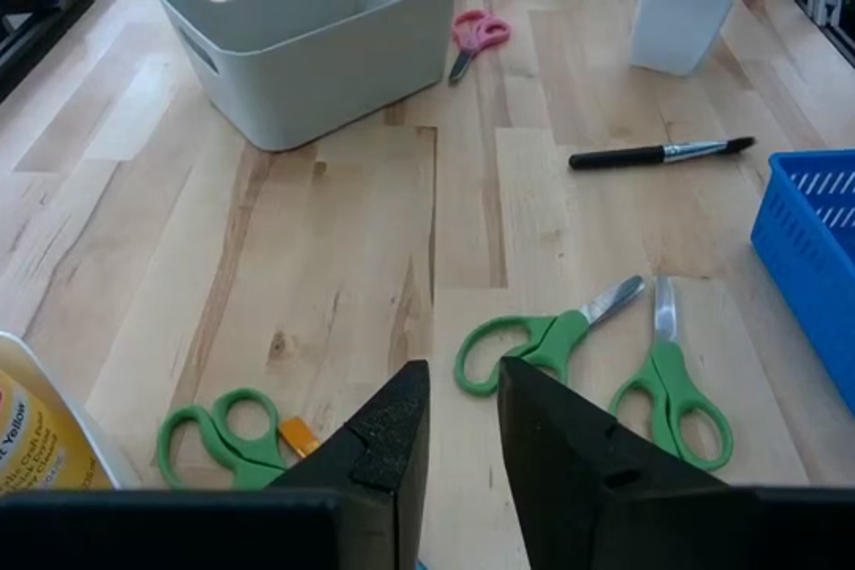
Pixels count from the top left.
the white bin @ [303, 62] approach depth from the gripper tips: 262 mm
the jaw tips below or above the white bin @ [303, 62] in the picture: Below
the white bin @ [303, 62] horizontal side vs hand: Left
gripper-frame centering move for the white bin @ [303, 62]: 85 mm to the left, 81 mm up
